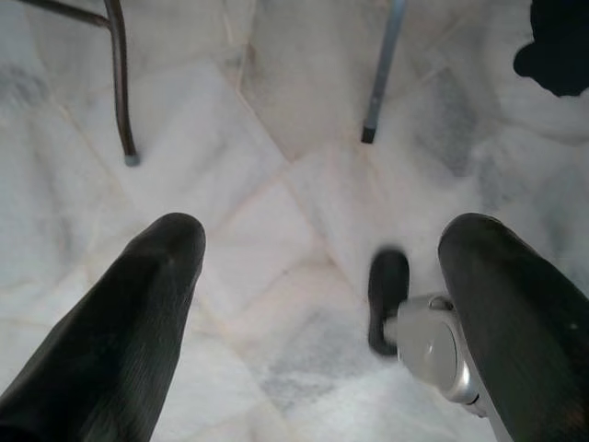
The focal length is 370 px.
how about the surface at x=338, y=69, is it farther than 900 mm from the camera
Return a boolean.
false
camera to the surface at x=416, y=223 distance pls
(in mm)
652 mm
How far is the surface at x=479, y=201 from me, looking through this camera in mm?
646 mm
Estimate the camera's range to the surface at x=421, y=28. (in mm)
641 mm
